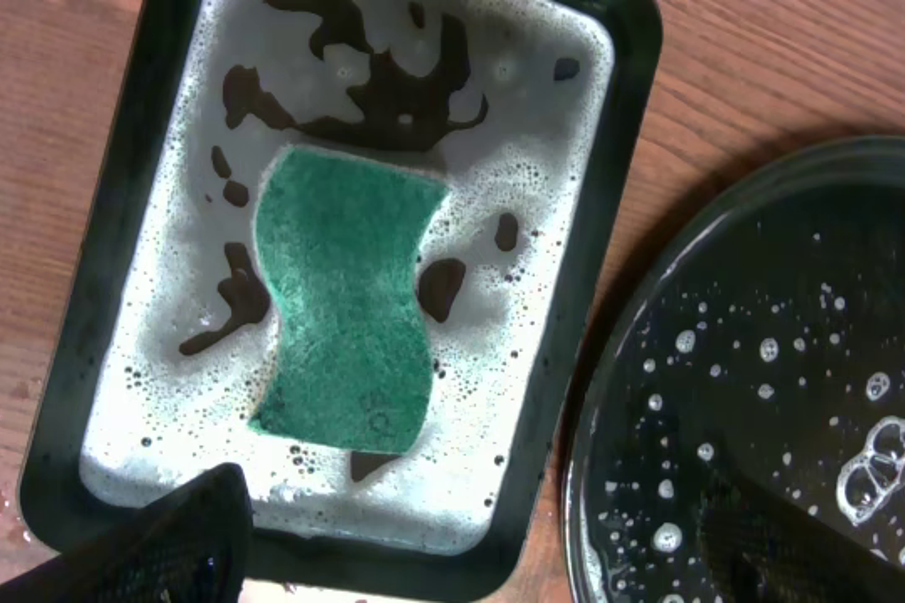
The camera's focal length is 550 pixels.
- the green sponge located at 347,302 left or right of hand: left
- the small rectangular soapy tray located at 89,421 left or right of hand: left
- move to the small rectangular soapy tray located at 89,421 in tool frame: left 15.1 cm, down 6.3 cm, forward 9.8 cm
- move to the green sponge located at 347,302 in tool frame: left 5.1 cm, down 2.4 cm, forward 12.4 cm
